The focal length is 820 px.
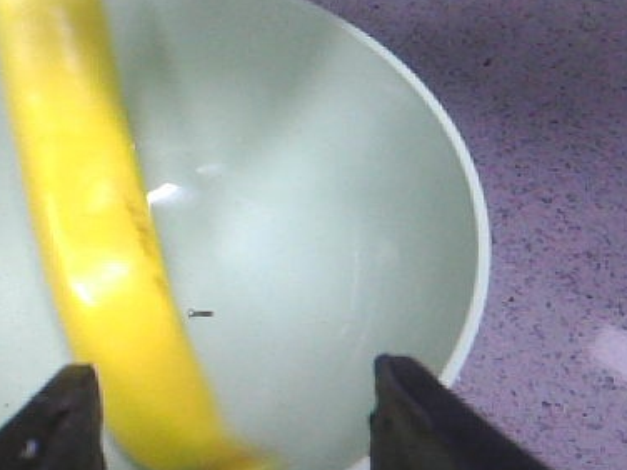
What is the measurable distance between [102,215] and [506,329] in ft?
0.55

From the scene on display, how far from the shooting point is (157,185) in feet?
1.06

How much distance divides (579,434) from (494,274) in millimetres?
71

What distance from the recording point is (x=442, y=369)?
20.6 centimetres

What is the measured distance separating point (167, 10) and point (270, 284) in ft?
0.35

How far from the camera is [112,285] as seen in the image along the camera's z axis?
0.848 feet

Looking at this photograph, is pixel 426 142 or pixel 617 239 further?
pixel 617 239

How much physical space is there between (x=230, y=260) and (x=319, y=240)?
0.04 m

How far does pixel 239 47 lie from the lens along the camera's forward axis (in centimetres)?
30.2

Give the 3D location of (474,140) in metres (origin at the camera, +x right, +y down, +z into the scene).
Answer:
(0.075, -0.044, 0.397)

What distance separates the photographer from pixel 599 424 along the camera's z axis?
32.0 cm

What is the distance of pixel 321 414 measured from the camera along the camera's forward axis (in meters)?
0.26

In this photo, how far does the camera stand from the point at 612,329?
34.7 cm

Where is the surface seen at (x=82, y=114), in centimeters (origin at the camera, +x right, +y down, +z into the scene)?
(-7.5, -3.9, 26.1)

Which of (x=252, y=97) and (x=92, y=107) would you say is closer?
(x=92, y=107)

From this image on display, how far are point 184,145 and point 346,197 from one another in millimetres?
71

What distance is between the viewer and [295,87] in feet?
0.98

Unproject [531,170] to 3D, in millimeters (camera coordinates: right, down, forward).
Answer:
(100, -30, 391)

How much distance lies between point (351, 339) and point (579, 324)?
0.379 ft

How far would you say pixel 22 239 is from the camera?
29.8cm

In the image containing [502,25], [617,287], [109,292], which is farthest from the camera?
[502,25]

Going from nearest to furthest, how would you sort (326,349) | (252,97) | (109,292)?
1. (109,292)
2. (326,349)
3. (252,97)

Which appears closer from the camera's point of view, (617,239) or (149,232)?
(149,232)
